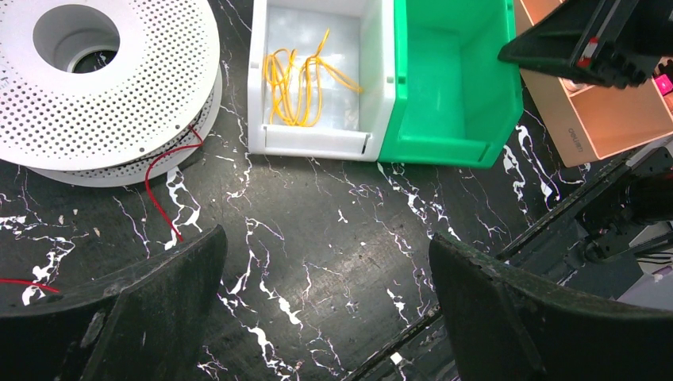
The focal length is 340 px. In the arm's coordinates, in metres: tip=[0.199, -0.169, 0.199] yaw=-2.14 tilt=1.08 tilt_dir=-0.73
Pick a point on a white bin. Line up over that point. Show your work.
White bin: at (290, 21)
Spot straight below the gripper: (272, 246)
Error right in the picture ≈ 0.011 m
Error up in the picture ≈ 0.237 m
Picture right, in the arm's axes = (cos(yaw), sin(yaw)) = (cos(-2.14), sin(-2.14)) = (-0.539, -0.842)
Picture up, in the arm's axes = (-sin(yaw), cos(yaw)) = (0.842, -0.539)
Move = error right × picture right + error up × picture up = 0.011 × (-0.539, -0.842) + 0.237 × (0.842, -0.539) = (0.194, -0.137) m
New position = tip + move = (0.199, -0.169) + (0.194, -0.137) = (0.393, -0.306) m
Distance to move = √(0.194² + (-0.137)²) = 0.237 m
Lined up already (within 0.02 m)? 0.237 ≥ 0.02, so no
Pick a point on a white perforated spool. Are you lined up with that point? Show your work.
White perforated spool: at (85, 121)
Spot straight below the gripper: (272, 246)
Error right in the picture ≈ -0.143 m
Error up in the picture ≈ 0.085 m
Picture right, in the arm's axes = (cos(yaw), sin(yaw)) = (cos(-2.14), sin(-2.14)) = (-0.539, -0.842)
Picture up, in the arm's axes = (-sin(yaw), cos(yaw)) = (0.842, -0.539)
Move = error right × picture right + error up × picture up = -0.143 × (-0.539, -0.842) + 0.085 × (0.842, -0.539) = (0.149, 0.075) m
New position = tip + move = (0.199, -0.169) + (0.149, 0.075) = (0.348, -0.094) m
Distance to move = √(0.149² + 0.075²) = 0.167 m
Lined up (within 0.02 m)? 0.167 ≥ 0.02, so no
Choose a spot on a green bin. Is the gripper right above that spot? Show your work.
Green bin: at (459, 105)
Spot straight below the gripper: (272, 246)
Error right in the picture ≈ 0.197 m
Error up in the picture ≈ 0.156 m
Picture right, in the arm's axes = (cos(yaw), sin(yaw)) = (cos(-2.14), sin(-2.14)) = (-0.539, -0.842)
Picture up, in the arm's axes = (-sin(yaw), cos(yaw)) = (0.842, -0.539)
Move = error right × picture right + error up × picture up = 0.197 × (-0.539, -0.842) + 0.156 × (0.842, -0.539) = (0.025, -0.250) m
New position = tip + move = (0.199, -0.169) + (0.025, -0.250) = (0.224, -0.419) m
Distance to move = √(0.025² + (-0.250)²) = 0.251 m
Lined up (within 0.02 m)? 0.251 ≥ 0.02, so no
